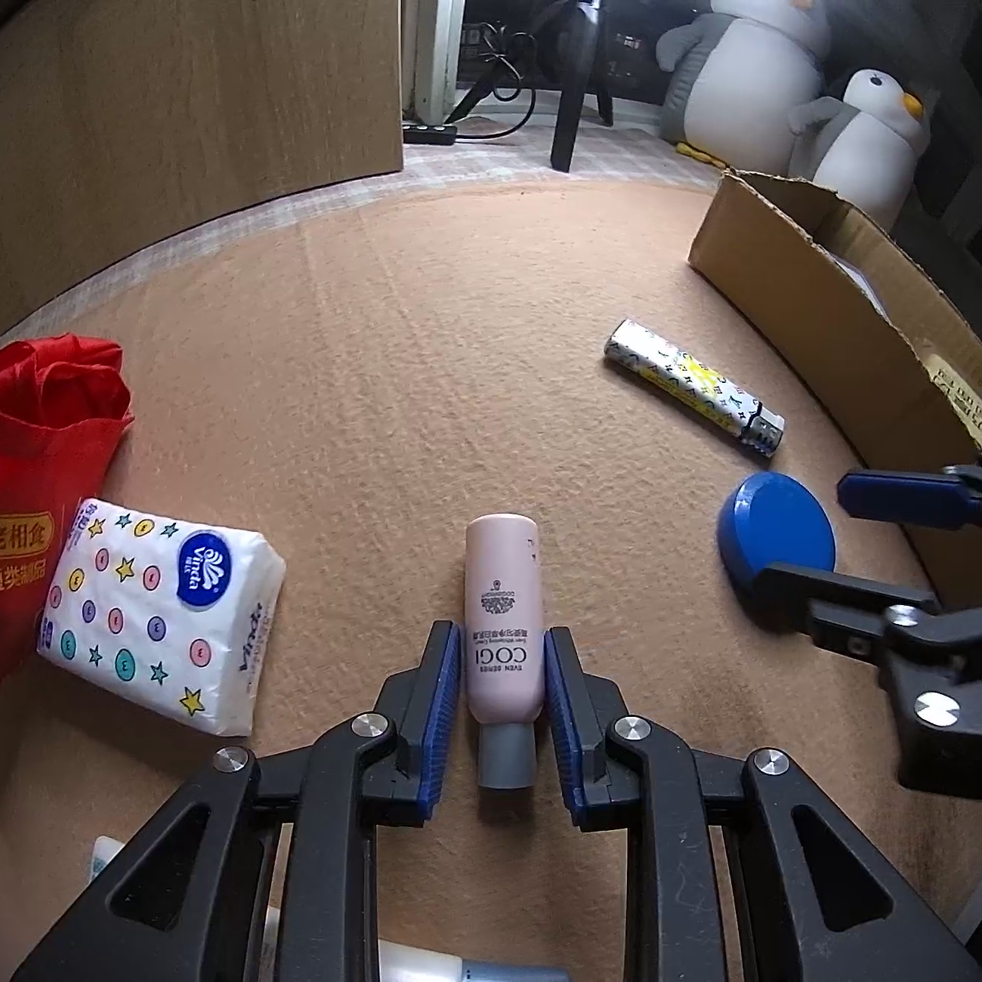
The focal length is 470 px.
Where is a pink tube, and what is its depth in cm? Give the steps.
Pixel: (504, 615)
Edge pixels: (464, 651), (542, 650)
Span in pixels = sqrt((542 - 464)**2 + (651 - 650)**2) = 78 px
Real span ~ 2.0 cm
Distance = focal length * real span / span in pixels = 470 * 2.0 / 78 = 12.1 cm
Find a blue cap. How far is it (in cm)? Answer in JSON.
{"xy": [769, 520], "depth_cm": 14.3}
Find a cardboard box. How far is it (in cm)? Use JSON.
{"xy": [769, 243], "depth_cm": 17.0}
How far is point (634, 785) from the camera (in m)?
0.070
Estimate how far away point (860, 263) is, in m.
0.235
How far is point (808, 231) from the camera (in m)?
0.245
